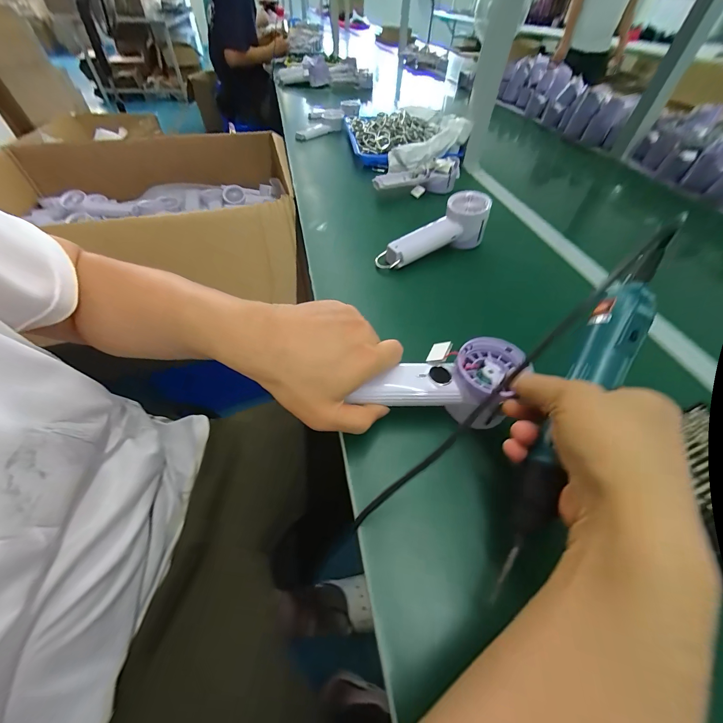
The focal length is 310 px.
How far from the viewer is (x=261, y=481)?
466 millimetres

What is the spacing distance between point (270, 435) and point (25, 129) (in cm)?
201.7

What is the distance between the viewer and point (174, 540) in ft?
1.07

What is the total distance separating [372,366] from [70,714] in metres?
0.32

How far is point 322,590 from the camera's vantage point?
761 mm

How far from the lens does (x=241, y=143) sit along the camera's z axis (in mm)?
934

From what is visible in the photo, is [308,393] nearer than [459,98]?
Yes

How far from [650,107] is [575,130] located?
0.658ft

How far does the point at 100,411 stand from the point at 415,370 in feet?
0.93

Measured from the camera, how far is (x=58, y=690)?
0.685 ft

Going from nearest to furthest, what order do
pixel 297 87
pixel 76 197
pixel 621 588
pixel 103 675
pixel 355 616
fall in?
pixel 621 588
pixel 103 675
pixel 355 616
pixel 76 197
pixel 297 87

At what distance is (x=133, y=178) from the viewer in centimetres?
97.5

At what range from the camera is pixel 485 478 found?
0.838ft

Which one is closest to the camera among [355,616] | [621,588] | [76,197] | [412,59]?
[621,588]

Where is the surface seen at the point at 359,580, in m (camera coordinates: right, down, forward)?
(-0.006, 0.557, 0.785)

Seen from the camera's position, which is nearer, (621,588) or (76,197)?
(621,588)

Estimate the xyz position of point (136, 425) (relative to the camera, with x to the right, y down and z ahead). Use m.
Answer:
(-0.264, 0.075, 0.362)

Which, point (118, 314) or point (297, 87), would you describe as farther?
point (297, 87)

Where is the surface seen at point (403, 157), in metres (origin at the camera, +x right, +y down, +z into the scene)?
(0.091, -0.446, 0.677)

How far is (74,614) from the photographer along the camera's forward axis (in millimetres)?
223

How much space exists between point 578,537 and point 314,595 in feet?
2.54

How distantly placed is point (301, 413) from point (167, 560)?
0.23 metres

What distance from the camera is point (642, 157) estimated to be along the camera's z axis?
0.78 m
